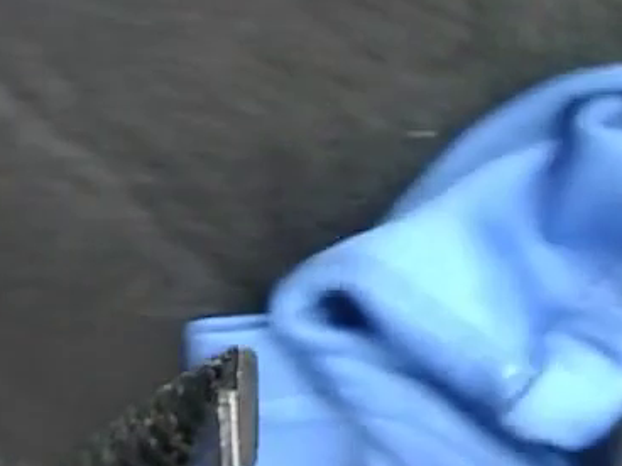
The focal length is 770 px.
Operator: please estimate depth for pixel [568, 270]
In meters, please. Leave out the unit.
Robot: 0.124
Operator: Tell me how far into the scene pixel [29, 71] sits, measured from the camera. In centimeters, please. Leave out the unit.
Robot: 14.3
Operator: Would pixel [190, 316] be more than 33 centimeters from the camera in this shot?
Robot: no
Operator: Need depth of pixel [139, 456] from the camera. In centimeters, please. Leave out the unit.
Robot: 10.2
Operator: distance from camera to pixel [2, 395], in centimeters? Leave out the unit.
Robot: 16.8
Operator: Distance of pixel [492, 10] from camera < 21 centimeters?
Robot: yes
